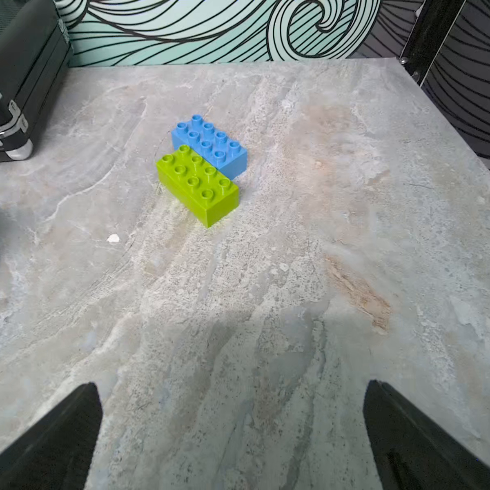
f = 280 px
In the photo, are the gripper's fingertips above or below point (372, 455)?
above
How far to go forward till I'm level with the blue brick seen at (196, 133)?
~19.6 cm
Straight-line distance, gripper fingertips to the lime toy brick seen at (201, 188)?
~14.9 cm
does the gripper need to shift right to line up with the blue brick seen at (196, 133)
no
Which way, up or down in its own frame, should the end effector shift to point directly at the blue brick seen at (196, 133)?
up
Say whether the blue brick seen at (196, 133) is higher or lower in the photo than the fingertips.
higher
